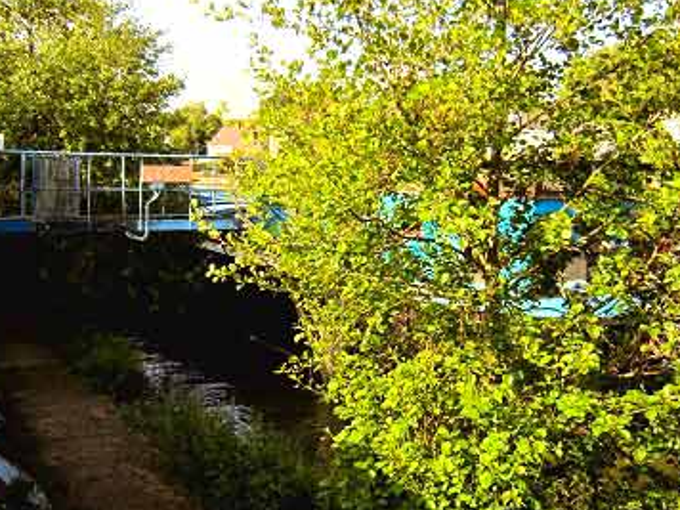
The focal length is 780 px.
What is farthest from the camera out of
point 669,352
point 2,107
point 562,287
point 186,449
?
point 2,107

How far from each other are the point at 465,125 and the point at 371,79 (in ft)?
3.16

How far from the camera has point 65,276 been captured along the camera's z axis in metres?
17.0

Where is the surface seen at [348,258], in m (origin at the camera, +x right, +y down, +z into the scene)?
(0.06, 0.03, 6.10)

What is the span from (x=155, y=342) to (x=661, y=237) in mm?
13568

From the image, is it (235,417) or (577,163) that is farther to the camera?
(235,417)

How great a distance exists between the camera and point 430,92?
5.66m

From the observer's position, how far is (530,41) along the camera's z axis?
19.8 feet

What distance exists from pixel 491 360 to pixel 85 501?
5.39 m

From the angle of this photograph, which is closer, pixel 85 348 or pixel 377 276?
pixel 377 276

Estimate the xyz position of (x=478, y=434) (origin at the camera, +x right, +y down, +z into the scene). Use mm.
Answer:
(1034, 1342, 5981)

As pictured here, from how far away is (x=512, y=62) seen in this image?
5.98 meters

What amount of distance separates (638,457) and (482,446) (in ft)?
3.31

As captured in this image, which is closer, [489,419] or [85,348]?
[489,419]

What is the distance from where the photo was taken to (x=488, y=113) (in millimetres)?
5647

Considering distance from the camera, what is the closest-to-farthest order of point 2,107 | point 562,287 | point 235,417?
1. point 562,287
2. point 235,417
3. point 2,107

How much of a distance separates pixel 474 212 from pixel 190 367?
11.4 metres

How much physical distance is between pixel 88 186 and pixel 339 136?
9.51 metres

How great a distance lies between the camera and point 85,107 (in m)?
18.1

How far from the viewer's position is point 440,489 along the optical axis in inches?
238

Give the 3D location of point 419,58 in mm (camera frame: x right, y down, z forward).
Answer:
(631, -1572, 6209)

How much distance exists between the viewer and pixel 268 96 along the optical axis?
22.5 feet

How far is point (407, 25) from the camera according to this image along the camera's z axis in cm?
627
